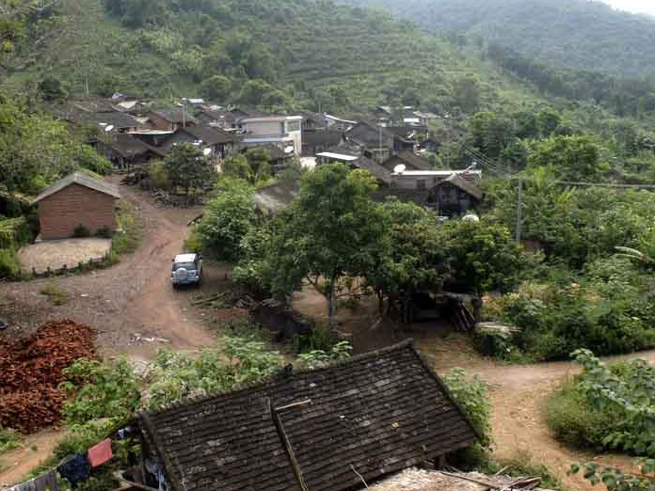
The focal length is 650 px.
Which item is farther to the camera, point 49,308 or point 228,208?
point 228,208

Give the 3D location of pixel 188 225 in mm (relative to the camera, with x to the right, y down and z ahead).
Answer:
(-6570, -959, 30747)

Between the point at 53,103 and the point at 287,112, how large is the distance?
28524mm

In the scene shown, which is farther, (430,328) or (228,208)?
(228,208)

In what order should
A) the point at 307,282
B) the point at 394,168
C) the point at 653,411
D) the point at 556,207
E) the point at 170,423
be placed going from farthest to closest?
1. the point at 394,168
2. the point at 556,207
3. the point at 307,282
4. the point at 170,423
5. the point at 653,411

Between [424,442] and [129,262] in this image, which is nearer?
[424,442]

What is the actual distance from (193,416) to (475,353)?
11525 millimetres

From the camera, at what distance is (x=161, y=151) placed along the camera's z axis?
4325 centimetres

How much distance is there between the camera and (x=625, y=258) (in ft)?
76.2

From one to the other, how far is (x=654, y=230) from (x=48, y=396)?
767 inches

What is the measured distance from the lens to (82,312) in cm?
2040

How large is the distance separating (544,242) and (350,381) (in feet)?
63.7

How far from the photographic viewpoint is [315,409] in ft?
31.6

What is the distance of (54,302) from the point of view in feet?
68.7

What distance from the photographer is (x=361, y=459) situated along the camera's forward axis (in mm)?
9099

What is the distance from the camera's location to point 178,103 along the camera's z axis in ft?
222

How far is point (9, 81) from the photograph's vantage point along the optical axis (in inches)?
1475

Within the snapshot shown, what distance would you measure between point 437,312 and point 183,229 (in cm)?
1500

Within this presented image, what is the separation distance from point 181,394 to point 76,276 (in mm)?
14505

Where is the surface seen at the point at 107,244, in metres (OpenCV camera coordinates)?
(-9.16, -0.06, 27.06)

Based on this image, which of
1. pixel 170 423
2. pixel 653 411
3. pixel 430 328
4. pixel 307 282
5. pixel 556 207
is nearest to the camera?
pixel 653 411

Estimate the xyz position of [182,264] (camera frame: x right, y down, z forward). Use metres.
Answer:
(-5.14, 0.68, 22.98)

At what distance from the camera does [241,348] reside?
12658mm
